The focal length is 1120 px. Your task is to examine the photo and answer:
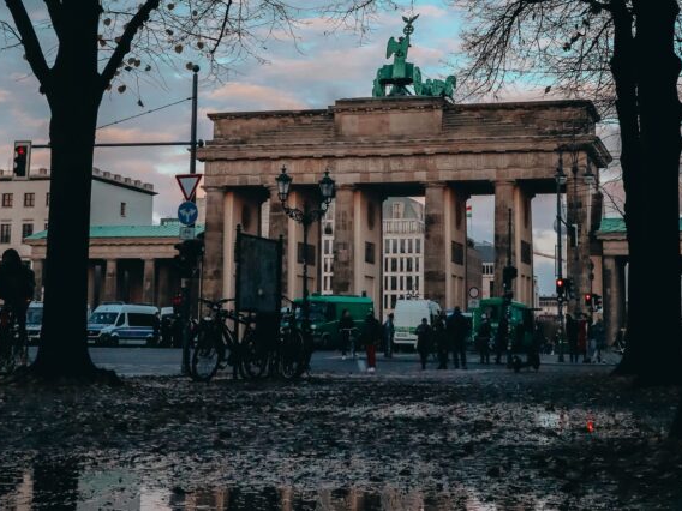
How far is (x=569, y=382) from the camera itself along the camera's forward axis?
21.2 m

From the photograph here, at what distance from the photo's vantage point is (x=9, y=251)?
17.1 m

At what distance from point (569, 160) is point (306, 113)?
1940 cm

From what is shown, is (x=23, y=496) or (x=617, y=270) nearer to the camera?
(x=23, y=496)

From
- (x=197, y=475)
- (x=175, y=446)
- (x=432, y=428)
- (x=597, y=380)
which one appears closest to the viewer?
(x=197, y=475)

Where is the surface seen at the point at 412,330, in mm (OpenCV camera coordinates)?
(3557, 3736, 55778)

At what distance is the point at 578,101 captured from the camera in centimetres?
2769

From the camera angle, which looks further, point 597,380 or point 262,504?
point 597,380

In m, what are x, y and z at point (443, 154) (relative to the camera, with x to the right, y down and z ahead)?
(7.03, -6.95, 76.74)

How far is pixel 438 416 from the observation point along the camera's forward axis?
479 inches

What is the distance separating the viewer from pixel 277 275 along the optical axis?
2080cm

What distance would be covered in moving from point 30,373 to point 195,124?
15120mm

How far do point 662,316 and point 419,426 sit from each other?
24.8 ft

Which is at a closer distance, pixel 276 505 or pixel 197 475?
pixel 276 505

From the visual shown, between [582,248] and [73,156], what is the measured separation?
200 feet

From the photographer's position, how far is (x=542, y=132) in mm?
72475

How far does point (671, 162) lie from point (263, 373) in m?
8.57

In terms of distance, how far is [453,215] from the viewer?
79124 mm

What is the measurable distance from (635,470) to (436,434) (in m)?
2.98

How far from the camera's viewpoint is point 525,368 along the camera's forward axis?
111ft

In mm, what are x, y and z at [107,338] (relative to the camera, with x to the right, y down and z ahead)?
(-12071, 4313, 57786)

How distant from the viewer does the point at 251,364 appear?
21.1 meters

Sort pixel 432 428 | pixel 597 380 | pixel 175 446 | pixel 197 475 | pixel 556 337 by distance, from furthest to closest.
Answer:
pixel 556 337, pixel 597 380, pixel 432 428, pixel 175 446, pixel 197 475
